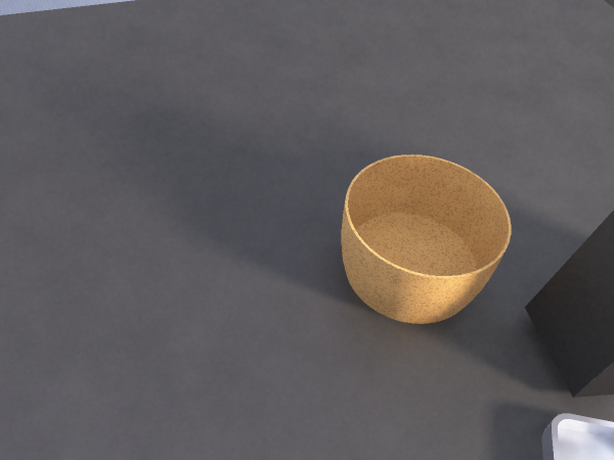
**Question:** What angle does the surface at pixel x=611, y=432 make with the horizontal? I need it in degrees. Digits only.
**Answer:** 87

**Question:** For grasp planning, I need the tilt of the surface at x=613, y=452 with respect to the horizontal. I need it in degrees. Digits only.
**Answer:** 0

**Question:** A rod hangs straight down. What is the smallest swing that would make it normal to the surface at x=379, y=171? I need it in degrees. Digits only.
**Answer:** 89

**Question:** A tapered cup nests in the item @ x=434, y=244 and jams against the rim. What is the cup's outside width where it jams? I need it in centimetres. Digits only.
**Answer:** 13

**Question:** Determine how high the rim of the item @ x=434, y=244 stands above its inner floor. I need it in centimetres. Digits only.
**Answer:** 6

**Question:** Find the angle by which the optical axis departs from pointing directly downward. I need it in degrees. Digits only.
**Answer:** 41

